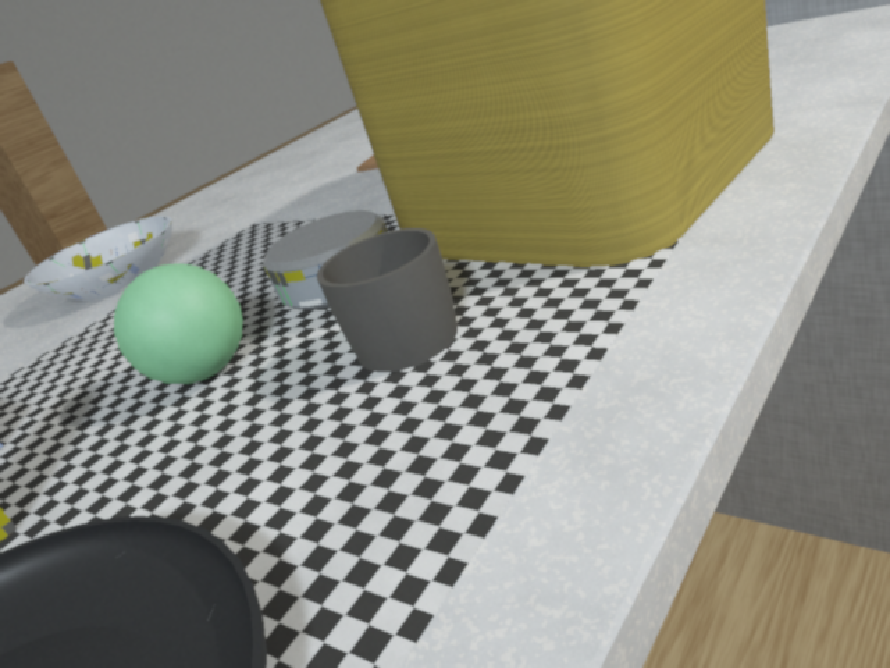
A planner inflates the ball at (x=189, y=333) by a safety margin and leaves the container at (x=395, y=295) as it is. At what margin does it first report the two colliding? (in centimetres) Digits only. 6.5
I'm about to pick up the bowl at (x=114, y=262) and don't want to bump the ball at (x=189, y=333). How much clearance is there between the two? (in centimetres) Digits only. 19.0
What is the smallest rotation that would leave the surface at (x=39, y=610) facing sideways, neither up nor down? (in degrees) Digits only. 74
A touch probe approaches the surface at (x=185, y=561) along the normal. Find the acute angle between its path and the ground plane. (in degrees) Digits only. 57
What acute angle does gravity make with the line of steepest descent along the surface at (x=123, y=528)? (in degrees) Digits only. 13
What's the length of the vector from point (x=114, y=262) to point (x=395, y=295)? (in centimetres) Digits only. 35.9
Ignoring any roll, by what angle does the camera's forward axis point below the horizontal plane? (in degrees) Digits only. 27
